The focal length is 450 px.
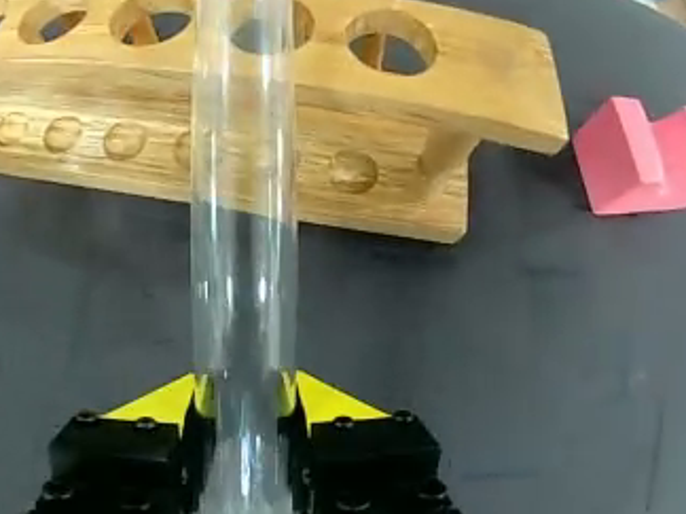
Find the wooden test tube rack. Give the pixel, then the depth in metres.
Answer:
(502, 94), 0.094 metres

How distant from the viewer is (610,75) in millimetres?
218

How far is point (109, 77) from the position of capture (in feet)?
0.297

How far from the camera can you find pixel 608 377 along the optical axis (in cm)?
17.1

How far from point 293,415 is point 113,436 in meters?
0.039

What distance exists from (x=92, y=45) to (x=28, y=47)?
2.1cm

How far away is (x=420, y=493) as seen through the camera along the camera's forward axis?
0.234 feet

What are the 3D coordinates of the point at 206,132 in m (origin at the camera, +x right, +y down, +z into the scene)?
(-0.027, -0.025, 0.084)

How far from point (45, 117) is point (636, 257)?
0.279 m

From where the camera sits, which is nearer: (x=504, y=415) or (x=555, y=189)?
(x=504, y=415)

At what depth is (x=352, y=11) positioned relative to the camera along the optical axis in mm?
95

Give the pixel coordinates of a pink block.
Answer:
(651, 157)

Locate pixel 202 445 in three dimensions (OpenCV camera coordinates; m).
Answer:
(-0.029, 0.042, 0.089)

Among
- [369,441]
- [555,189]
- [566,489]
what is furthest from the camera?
[555,189]

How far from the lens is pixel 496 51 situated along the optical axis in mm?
97

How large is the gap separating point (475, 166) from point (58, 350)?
187 mm

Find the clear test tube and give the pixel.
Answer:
[244, 147]

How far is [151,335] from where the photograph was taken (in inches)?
5.97

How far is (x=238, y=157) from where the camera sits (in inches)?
3.34

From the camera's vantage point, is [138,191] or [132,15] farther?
[138,191]
